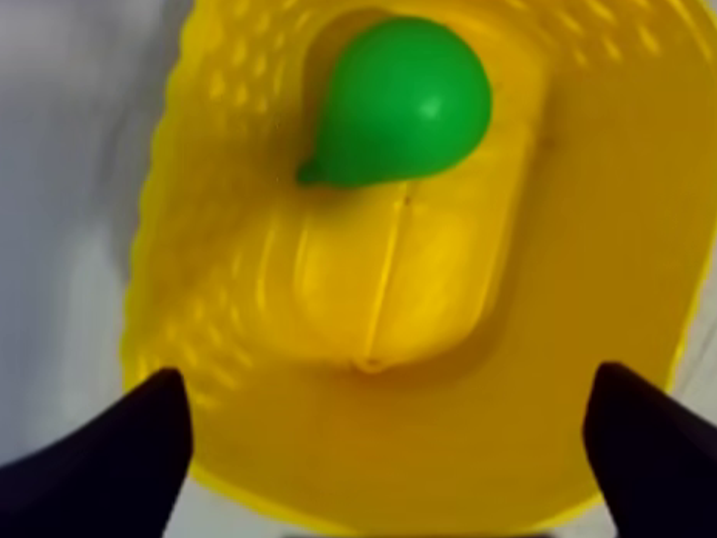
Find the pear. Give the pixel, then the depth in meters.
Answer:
(404, 104), 0.210 meters

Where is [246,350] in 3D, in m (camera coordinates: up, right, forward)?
(-0.037, -0.051, 0.267)

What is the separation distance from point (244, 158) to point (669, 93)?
17.4 centimetres

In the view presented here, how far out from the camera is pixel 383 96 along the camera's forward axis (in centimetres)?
21.2

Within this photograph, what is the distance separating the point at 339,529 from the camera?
18.6 centimetres

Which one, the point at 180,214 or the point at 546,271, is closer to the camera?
the point at 180,214

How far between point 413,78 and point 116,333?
0.195m

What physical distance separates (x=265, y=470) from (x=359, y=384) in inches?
3.80

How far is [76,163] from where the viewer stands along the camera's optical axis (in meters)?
0.272

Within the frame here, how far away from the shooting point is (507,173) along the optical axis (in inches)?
11.26

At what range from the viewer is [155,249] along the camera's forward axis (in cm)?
17.4

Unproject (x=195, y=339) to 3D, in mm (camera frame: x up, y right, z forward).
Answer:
(-27, -64, 228)

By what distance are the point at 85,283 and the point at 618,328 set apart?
0.252 metres

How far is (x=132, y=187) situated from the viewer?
277 millimetres

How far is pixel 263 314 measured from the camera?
0.282 meters

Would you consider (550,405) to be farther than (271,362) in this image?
No

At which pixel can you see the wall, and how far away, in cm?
(604, 215), 24.2 cm

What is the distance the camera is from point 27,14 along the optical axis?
255 mm

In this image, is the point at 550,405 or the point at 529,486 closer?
the point at 529,486
